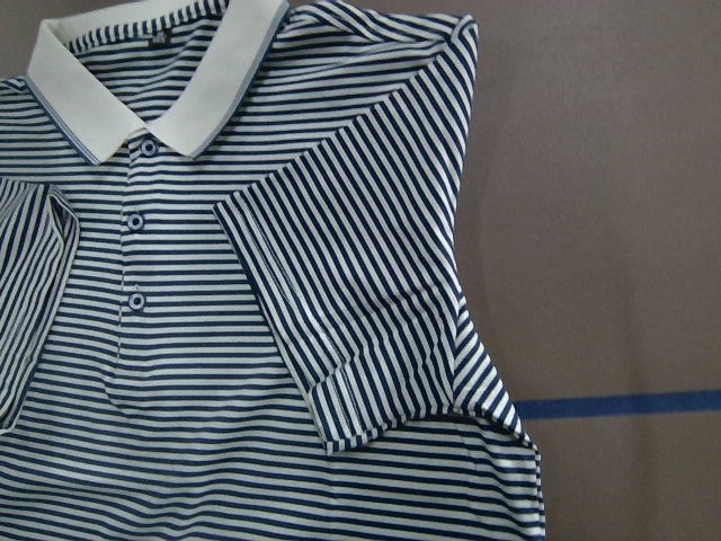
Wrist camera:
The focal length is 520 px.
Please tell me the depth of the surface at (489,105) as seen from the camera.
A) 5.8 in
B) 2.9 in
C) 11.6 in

C

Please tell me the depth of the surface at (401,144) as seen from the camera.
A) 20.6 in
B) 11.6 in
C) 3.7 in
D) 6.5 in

B

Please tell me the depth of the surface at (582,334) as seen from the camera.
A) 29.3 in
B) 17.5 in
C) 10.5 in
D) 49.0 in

C

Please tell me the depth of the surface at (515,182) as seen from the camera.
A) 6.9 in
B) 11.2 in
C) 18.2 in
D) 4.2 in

B

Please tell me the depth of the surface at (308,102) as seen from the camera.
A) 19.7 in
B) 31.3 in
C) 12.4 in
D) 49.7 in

C

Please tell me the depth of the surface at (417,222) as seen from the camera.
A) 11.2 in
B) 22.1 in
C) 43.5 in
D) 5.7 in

A

